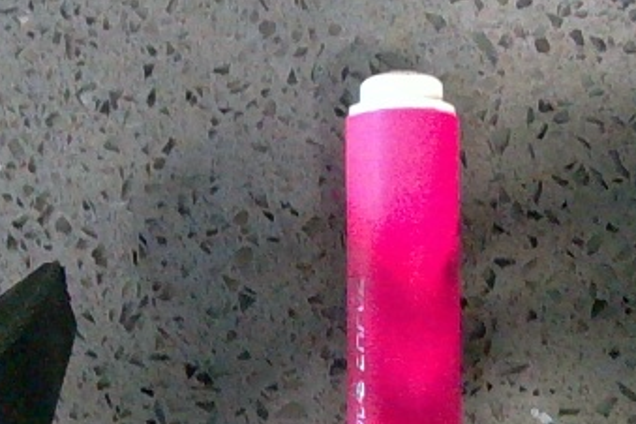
How do I reposition the tool tip sideways and up or down so it's aimed at the pink pen located at <402, 130>? Answer in metres. A rough figure will do.
-> Right 0.00 metres, up 0.02 metres
How far back from the lens is the pink pen located at <402, 130>?
1) 0.15 metres
2) 0.24 metres
3) 0.10 metres
4) 0.38 metres
-> 3
